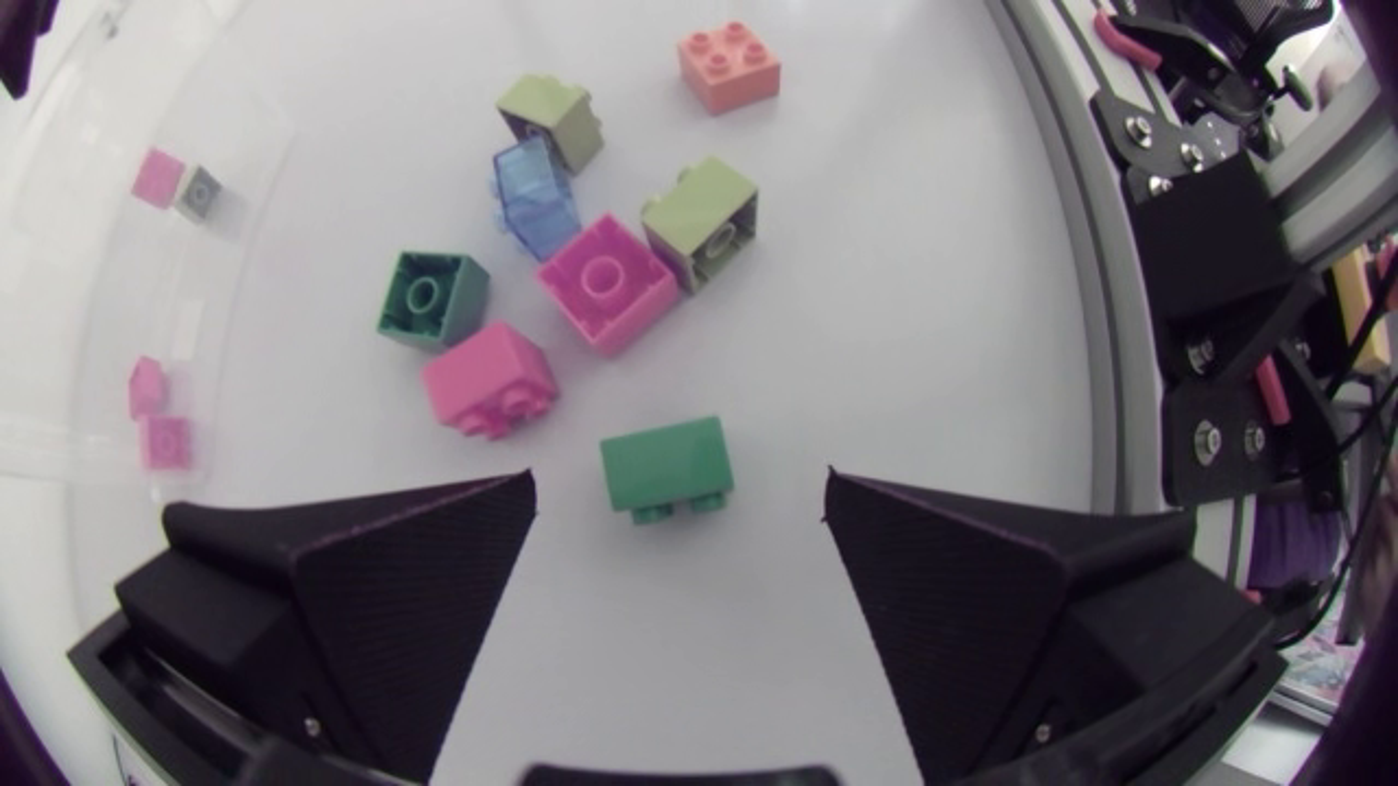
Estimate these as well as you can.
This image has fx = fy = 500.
To grasp the green rectangular brick, the gripper must open about 2.1 cm.
The length of the green rectangular brick is about 3.1 cm.
